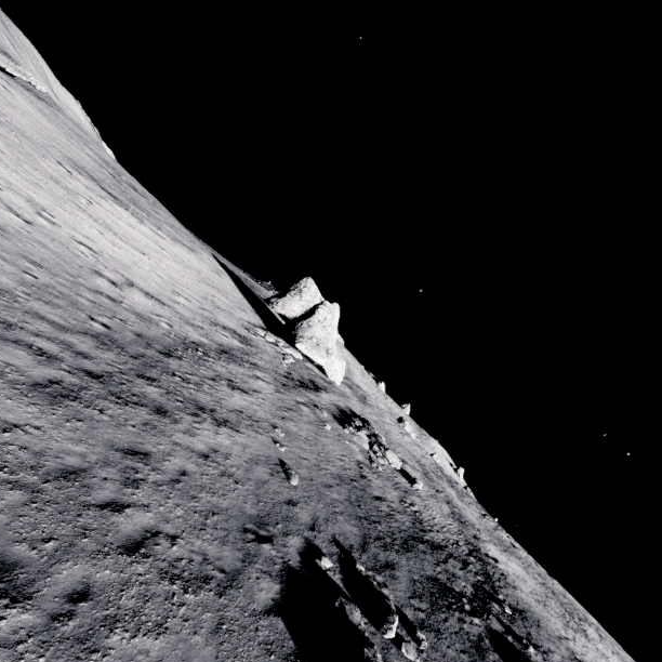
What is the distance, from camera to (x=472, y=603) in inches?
536

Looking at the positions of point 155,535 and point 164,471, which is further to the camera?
point 164,471

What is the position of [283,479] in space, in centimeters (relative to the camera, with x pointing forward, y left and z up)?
(1280, 176, -552)

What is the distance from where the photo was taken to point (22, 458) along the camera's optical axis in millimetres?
6873

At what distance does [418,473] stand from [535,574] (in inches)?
470

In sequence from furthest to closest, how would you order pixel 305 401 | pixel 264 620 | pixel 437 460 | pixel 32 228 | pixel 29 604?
pixel 437 460 > pixel 305 401 > pixel 32 228 > pixel 264 620 > pixel 29 604

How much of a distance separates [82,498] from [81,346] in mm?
6103

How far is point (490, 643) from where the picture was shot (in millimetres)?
11974

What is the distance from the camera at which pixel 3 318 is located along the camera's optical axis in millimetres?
9897

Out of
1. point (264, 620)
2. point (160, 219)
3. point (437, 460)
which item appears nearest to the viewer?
point (264, 620)

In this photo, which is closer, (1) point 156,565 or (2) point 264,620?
(1) point 156,565

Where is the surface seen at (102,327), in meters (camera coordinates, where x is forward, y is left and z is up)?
(13.16, 8.74, 0.13)

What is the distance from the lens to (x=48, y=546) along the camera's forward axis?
5.77 meters

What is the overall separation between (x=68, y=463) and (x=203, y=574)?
378cm

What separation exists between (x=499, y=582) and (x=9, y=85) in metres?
46.6

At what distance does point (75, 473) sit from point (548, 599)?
89.5ft

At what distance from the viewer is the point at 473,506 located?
3223cm

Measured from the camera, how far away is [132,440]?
9388 mm

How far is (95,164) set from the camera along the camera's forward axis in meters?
29.8

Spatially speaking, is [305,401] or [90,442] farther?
[305,401]

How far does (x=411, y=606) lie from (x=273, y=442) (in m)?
7.40

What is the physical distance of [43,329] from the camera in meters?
10.8

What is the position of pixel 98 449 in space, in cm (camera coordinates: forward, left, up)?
(836, 563, -288)
